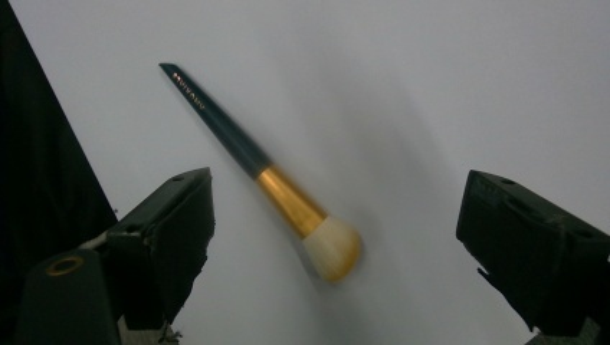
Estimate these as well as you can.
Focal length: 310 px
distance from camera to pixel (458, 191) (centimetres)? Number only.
21.2

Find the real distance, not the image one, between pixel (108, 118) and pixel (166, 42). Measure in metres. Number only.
0.063

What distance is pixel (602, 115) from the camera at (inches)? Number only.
9.1

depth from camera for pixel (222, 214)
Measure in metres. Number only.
0.197

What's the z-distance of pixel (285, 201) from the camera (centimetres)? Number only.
18.7

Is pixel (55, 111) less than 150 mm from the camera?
no

